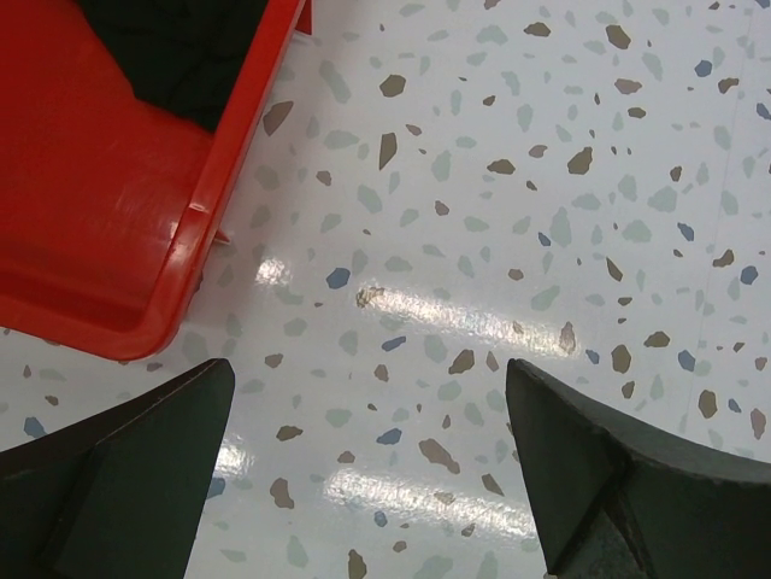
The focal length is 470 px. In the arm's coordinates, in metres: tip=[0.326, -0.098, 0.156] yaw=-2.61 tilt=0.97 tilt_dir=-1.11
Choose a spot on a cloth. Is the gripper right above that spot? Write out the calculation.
Cloth: at (181, 51)
Where the gripper would land: (351, 362)
Offset right in the image ~ -0.101 m
Offset up in the image ~ 0.177 m
Image right, in the arm's axes = (cos(yaw), sin(yaw)) = (cos(-2.61), sin(-2.61)) = (-0.862, -0.507)
Image up, in the arm's axes = (-sin(yaw), cos(yaw)) = (0.507, -0.862)
Move = offset right * image right + offset up * image up = -0.101 * (-0.862, -0.507) + 0.177 * (0.507, -0.862) = (0.177, -0.101) m
Goal = tip + move = (0.326, -0.098) + (0.177, -0.101) = (0.503, -0.199) m
Distance to move = sqrt(0.177**2 + (-0.101)**2) = 0.204 m
Lined up (within 0.02 m)? 0.204 >= 0.02, so no
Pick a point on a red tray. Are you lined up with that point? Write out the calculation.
Red tray: at (116, 187)
Where the gripper would land: (351, 362)
Offset right in the image ~ -0.143 m
Offset up in the image ~ 0.104 m
Image right, in the arm's axes = (cos(yaw), sin(yaw)) = (cos(-2.61), sin(-2.61)) = (-0.862, -0.507)
Image up, in the arm's axes = (-sin(yaw), cos(yaw)) = (0.507, -0.862)
Move = offset right * image right + offset up * image up = -0.143 * (-0.862, -0.507) + 0.104 * (0.507, -0.862) = (0.176, -0.017) m
Goal = tip + move = (0.326, -0.098) + (0.176, -0.017) = (0.502, -0.115) m
Distance to move = sqrt(0.176**2 + (-0.017)**2) = 0.177 m
Lined up (within 0.02 m)? 0.177 >= 0.02, so no
